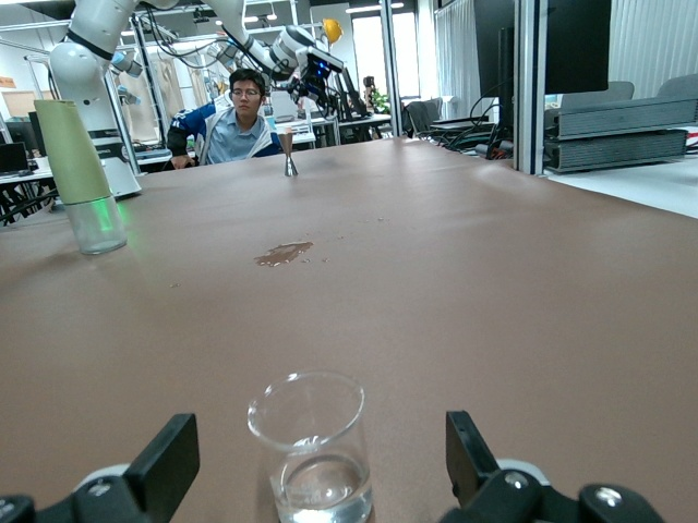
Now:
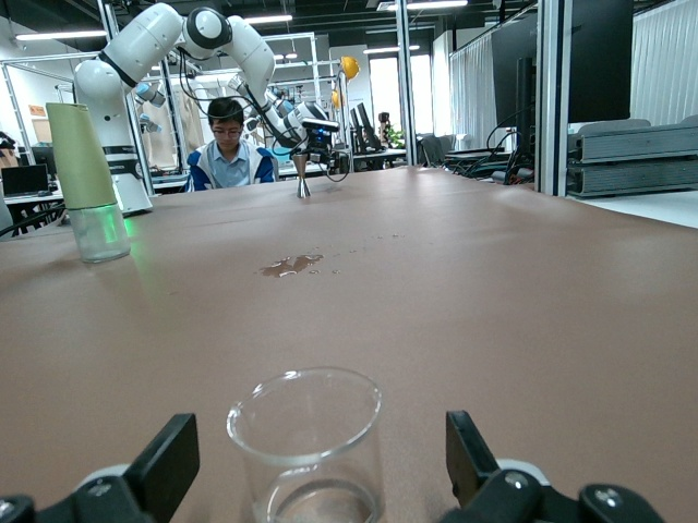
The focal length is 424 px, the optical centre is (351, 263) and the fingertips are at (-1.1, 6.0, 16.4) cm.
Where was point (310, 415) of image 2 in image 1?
[310, 409]
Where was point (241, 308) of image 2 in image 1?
[240, 300]
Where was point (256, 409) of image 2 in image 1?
[268, 406]
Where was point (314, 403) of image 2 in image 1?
[313, 399]
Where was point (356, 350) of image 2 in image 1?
[347, 340]
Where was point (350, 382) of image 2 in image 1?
[342, 382]
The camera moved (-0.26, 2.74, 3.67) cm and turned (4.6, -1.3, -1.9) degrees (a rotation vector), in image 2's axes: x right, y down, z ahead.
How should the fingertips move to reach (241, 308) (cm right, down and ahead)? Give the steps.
In image 1: (240, 300)
Lens distortion: small
With the camera's turn undone = (240, 300) rotated by (-4.6, 1.3, 1.9) degrees = (247, 331)
Disparity in y = 331 - 308 = 23 px
Pixels from centre = 331 - 263 = 68 px
Depth = (focal length × move down - pixels from centre × move ahead) / disparity = (424 × 2.74 - 68 × 3.67) / 23 = (1161.76 - 249.56) / 23 = 912.2 / 23 = 39.7 cm
Right of the camera = (x - centre x) × depth / focal length = (241 - 351) × 39.7 / 424 = -10.3 cm
Down from the camera = (y - centre y) × depth / focal length = (308 - 263) × 39.7 / 424 = 4.2 cm
From the fingertips = (right, down, depth) - fingertips = (-10.3, 4.2, 39.7) - (-1.1, 6.0, 16.4) = (-9.2, -1.8, 23.3) cm
Is that point where the fingertips would close? no
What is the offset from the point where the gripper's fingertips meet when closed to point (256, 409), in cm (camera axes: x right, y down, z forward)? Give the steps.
In image 1: (268, 406)
Lens distortion: small
With the camera's turn undone = (268, 406) rotated by (-4.6, 1.3, 1.9) degrees = (270, 442)
Disparity in y = 442 - 409 = 33 px
Pixels from centre = 442 - 263 = 179 px
Depth = (focal length × move down - pixels from centre × move ahead) / disparity = (424 × 2.74 - 179 × 3.67) / 33 = (1161.76 - 656.93) / 33 = 504.83 / 33 = 15.3 cm
Right of the camera = (x - centre x) × depth / focal length = (256 - 351) × 15.3 / 424 = -3.4 cm
Down from the camera = (y - centre y) × depth / focal length = (409 - 263) × 15.3 / 424 = 5.3 cm
From the fingertips = (right, down, depth) - fingertips = (-3.4, 5.3, 15.3) - (-1.1, 6.0, 16.4) = (-2.3, -0.7, -1.1) cm
Is that point where the fingertips would close? maybe
